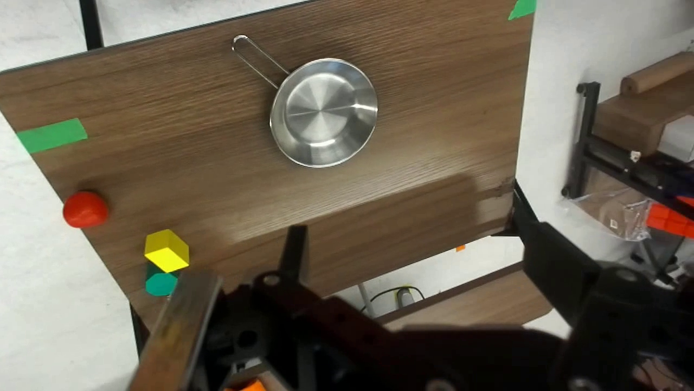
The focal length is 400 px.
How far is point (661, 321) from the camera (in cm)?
11.1
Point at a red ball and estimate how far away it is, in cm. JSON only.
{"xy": [85, 209], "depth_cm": 43.2}
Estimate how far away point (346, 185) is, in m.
0.56
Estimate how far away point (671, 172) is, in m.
1.25
